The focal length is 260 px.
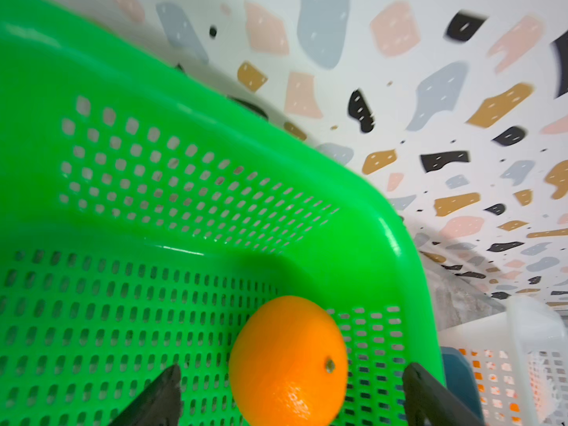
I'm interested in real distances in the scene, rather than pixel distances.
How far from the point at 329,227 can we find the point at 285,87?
0.106 metres

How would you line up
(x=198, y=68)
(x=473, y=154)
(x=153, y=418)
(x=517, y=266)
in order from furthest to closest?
(x=517, y=266) → (x=473, y=154) → (x=198, y=68) → (x=153, y=418)

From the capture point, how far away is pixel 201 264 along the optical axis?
169mm

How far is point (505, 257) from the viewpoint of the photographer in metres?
0.390

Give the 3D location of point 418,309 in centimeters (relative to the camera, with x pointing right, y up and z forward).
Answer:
(7.5, -5.1, 14.4)

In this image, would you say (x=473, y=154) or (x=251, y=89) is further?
(x=473, y=154)

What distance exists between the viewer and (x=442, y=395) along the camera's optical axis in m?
0.071

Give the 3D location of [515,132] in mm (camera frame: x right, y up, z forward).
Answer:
(185, 60, 209)

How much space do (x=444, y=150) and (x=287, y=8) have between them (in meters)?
0.171

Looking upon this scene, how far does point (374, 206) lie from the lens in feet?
0.466

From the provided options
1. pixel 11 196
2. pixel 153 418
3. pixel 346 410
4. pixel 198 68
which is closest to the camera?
pixel 153 418

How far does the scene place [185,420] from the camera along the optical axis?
141 mm

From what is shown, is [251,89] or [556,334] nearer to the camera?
[251,89]

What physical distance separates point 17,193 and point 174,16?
12.1cm

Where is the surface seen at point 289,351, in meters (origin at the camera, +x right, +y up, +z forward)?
(0.003, -0.066, 0.131)

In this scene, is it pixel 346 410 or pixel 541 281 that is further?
pixel 541 281

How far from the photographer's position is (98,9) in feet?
0.540

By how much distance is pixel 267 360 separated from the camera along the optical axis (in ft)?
0.425

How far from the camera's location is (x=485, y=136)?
0.216 m

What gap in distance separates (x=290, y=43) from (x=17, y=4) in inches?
5.12

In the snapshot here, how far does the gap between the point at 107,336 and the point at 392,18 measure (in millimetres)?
219

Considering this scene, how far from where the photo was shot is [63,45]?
7.9cm

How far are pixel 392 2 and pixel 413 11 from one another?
1.3 centimetres
